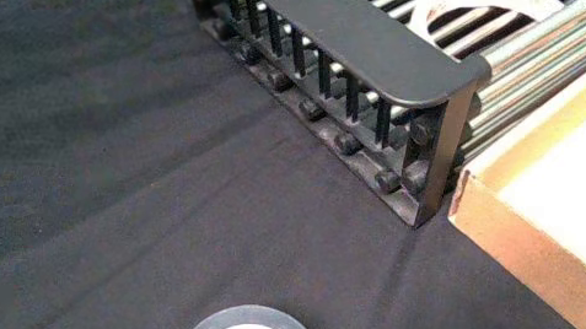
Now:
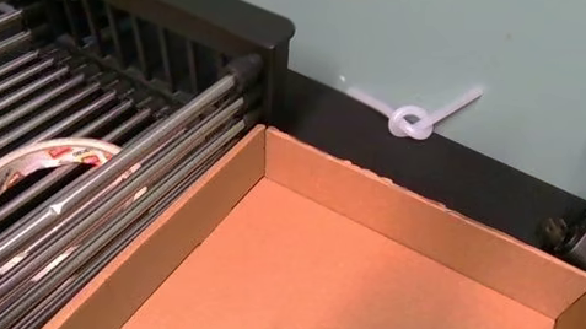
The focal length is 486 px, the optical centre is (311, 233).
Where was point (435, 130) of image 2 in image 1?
out of view
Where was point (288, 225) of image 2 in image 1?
out of view
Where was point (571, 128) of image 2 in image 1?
out of view
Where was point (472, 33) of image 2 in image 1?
out of view
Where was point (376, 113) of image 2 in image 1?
out of view
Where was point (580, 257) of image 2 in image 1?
out of view
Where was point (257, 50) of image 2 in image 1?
out of view
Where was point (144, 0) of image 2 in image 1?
out of view
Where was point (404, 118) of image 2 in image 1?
out of view
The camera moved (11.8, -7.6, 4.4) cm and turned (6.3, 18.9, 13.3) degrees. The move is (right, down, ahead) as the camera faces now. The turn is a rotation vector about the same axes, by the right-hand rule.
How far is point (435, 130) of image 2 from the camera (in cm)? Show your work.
Match in image 1: out of view, so can't triangulate
Depth ≈ 34.9 cm
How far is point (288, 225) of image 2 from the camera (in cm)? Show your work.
Match in image 1: out of view, so can't triangulate
Depth ≈ 28.5 cm
